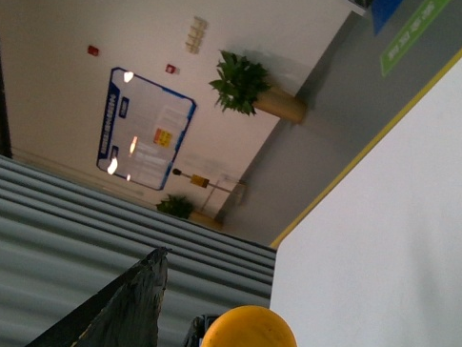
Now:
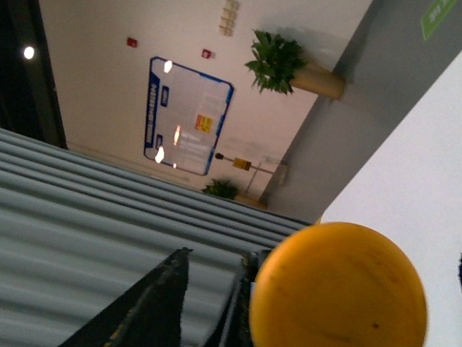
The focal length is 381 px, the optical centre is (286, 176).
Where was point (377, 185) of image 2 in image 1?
[333, 221]
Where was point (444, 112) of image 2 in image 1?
[395, 160]
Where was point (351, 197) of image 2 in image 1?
[308, 230]
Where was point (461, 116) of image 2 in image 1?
[409, 167]
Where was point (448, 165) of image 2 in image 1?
[396, 210]
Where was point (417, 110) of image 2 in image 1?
[372, 155]
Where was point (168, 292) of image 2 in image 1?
on the gripper
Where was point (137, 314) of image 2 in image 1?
on the gripper
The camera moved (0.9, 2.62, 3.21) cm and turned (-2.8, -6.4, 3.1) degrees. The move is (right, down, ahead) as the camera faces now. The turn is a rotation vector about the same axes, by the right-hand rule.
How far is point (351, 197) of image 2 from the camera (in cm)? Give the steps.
In image 1: (308, 230)
Lens distortion: small
Corrected for the turn = (308, 230) rotated by (2.8, 6.4, -3.1) degrees = (353, 209)
Parallax in y = 209 - 197 = 12 px
Pixels from centre = 209 - 176 = 33 px
Depth = (focal length * move down - pixels from centre * move ahead) / parallax = (381 * 2.62 - 33 * 3.21) / 12 = (998.22 - 105.93) / 12 = 892.29 / 12 = 74.4 cm
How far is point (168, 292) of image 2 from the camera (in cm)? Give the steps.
In image 1: it moves with the camera, so can't triangulate
Depth ~ 8.2 cm
